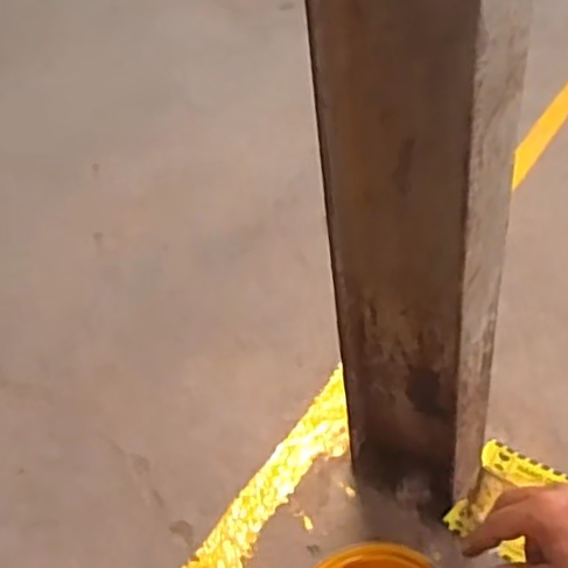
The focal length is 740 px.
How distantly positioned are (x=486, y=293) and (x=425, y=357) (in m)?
0.140

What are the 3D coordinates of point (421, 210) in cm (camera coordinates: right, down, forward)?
(12.4, -6.6, 65.3)

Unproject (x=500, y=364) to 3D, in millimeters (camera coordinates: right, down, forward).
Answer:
(322, 119, 1080)

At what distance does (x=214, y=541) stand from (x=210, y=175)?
813 millimetres

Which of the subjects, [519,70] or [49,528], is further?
[49,528]

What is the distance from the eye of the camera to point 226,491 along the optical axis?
3.256ft

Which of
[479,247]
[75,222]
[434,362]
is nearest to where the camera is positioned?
[479,247]

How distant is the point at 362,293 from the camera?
80.2cm

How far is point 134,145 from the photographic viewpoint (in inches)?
66.40

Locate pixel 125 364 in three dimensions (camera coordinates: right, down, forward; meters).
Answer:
(-0.244, 0.124, 1.170)

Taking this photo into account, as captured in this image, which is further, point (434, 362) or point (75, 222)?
point (75, 222)

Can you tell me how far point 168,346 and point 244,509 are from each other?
32.2cm

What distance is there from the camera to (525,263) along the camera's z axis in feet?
4.013

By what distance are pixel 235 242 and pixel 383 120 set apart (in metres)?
0.774

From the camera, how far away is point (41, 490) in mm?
1024

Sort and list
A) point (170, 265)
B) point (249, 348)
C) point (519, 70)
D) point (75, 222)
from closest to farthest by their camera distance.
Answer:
point (519, 70), point (249, 348), point (170, 265), point (75, 222)

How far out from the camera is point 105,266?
52.51 inches

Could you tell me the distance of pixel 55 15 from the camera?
7.358ft

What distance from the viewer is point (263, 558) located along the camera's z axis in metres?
0.905

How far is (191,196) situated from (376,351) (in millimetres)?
742

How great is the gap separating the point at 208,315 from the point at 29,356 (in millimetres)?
286

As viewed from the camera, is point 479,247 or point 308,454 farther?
point 308,454

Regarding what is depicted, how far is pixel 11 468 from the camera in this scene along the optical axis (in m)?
1.055
